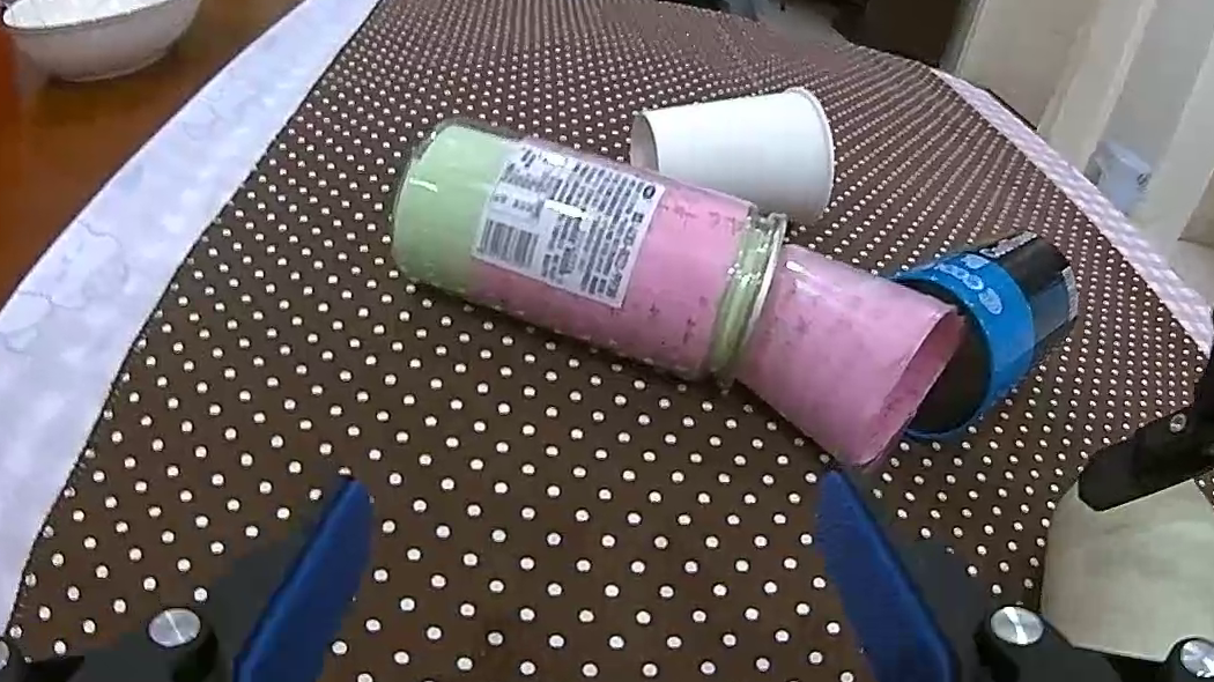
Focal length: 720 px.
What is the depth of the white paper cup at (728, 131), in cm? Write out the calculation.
Actual size ≈ 8.9 cm
Edge pixels: (659, 107), (834, 168)
Apparent size = √((834 - 659)² + (168 - 107)²) = 185 px
Depth = focal length × actual size / apparent size = 720 × 8.9 / 185 = 34.6 cm
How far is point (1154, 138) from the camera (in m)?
2.322
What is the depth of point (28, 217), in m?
0.267
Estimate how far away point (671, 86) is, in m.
0.507
